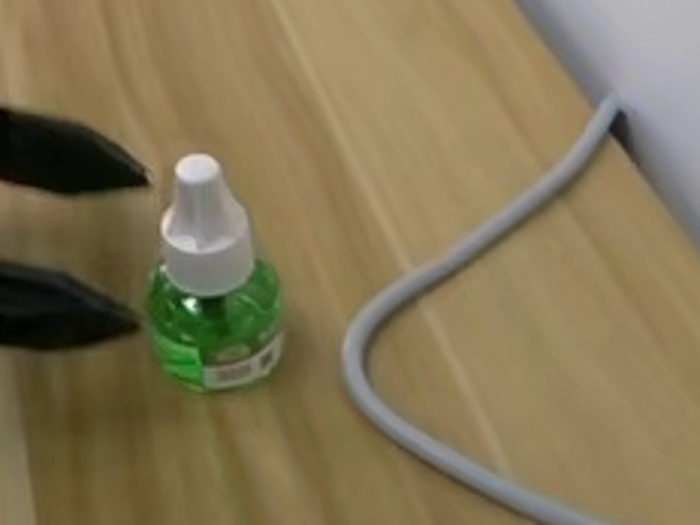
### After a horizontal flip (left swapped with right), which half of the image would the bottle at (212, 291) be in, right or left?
right

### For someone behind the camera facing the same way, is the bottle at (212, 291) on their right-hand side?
no

